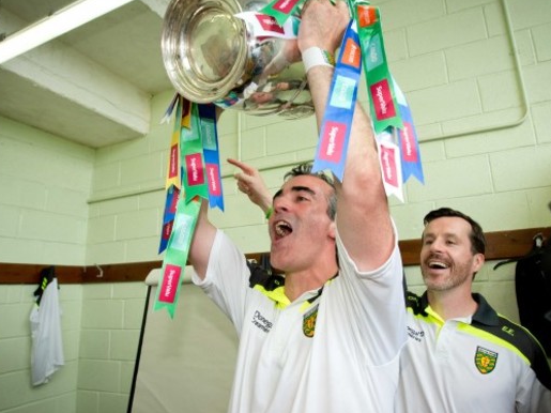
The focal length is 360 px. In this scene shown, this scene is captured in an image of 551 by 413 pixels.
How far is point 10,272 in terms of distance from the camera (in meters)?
2.57

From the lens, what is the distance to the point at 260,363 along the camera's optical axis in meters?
1.01

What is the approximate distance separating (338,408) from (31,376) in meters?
2.73

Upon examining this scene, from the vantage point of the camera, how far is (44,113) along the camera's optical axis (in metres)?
2.70

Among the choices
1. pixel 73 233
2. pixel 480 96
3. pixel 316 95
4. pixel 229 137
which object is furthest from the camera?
pixel 73 233

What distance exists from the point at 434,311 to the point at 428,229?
35 cm

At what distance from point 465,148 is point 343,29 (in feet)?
4.26

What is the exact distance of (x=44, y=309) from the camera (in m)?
2.67

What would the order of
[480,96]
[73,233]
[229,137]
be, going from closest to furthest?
[480,96] < [229,137] < [73,233]

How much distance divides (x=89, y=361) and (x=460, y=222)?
2858mm

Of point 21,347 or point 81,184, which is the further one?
point 81,184

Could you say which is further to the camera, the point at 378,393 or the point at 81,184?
the point at 81,184

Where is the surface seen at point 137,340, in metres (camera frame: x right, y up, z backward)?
(-1.01, -0.98, -2.65)

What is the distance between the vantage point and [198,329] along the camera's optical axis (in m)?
1.99

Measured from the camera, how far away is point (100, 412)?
269 centimetres

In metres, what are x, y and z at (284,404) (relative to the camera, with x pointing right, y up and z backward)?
(0.02, -0.51, -0.92)

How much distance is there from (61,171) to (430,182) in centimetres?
287

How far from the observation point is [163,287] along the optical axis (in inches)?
42.8

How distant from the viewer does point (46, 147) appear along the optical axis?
9.76 ft

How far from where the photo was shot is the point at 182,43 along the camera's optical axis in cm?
95

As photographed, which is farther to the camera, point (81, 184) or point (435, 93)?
point (81, 184)

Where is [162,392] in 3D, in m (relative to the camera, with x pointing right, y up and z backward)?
(-0.61, -0.99, -1.93)

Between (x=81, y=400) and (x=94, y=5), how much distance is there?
9.04 ft
